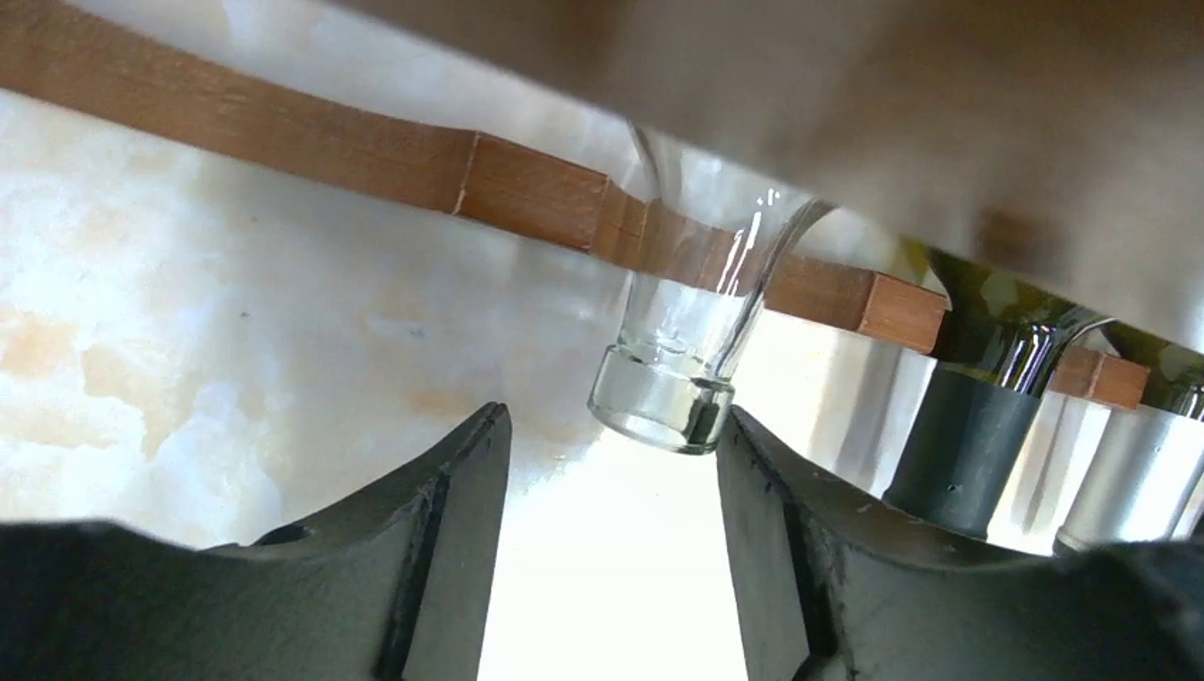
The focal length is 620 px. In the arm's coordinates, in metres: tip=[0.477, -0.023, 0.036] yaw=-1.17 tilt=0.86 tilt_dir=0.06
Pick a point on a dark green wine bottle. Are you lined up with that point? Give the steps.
Dark green wine bottle: pixel (1010, 329)
Going straight down, the gripper lands at: (612, 419)
Offset right in the image ≈ 0.106 m
Offset up in the image ≈ 0.021 m
Image right, in the arm's axes = (cos(yaw), sin(yaw)) = (cos(-1.17), sin(-1.17)) = (0.390, -0.921)
Image up, in the arm's axes = (-sin(yaw), cos(yaw)) = (0.921, 0.390)
Move = offset right × image right + offset up × image up = 0.106 × (0.390, -0.921) + 0.021 × (0.921, 0.390) = (0.061, -0.089) m
Goal = tip + move = (0.477, -0.023) + (0.061, -0.089) = (0.538, -0.112) m
Length of the move = √(0.061² + (-0.089)²) = 0.108 m
Lined up (within 0.02 m)? 0.108 ≥ 0.02, so no
